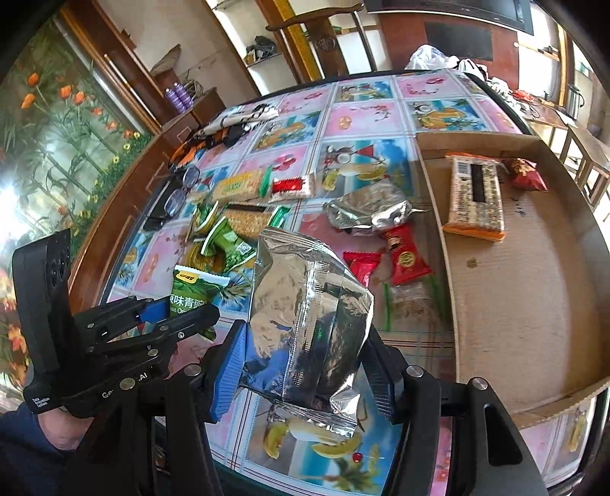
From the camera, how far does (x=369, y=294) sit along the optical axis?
106mm

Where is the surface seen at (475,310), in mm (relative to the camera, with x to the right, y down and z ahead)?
(146, 40, 153)

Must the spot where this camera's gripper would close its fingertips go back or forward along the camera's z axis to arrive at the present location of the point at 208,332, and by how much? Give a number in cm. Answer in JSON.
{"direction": "forward", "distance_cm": 4.6}

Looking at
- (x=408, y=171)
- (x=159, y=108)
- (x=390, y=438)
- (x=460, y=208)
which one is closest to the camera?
(x=390, y=438)

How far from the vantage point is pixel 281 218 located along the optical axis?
0.893 feet

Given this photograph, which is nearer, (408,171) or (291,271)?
(291,271)

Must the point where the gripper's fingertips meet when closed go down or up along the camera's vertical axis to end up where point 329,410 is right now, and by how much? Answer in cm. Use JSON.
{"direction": "down", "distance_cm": 3.5}

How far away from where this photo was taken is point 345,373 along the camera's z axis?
0.10 m

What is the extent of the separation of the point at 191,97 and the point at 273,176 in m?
1.60

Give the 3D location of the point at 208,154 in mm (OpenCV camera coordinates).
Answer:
(-222, -262, 489)

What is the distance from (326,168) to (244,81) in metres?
1.61

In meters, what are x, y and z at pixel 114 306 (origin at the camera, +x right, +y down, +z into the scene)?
(-0.170, 0.039, 0.161)

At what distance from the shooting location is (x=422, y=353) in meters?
0.16

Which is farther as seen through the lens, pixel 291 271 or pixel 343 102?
pixel 343 102

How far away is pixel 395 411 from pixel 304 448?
139mm

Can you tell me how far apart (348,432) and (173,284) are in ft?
0.55

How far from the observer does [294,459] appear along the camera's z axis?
0.15 meters

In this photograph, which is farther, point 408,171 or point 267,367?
point 408,171

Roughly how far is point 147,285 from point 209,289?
0.762ft

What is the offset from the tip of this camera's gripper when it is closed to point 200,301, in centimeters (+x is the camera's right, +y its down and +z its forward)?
(-8.2, -0.5, 4.5)

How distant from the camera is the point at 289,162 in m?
0.34

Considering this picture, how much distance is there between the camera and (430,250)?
19.8cm

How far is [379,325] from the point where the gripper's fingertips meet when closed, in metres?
0.09

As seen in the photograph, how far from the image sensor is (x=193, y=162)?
19.74 inches

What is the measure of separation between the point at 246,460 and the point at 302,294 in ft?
0.60

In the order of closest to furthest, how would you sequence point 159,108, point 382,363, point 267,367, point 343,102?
point 382,363 → point 267,367 → point 343,102 → point 159,108

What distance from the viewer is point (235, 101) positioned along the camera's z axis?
4.797ft
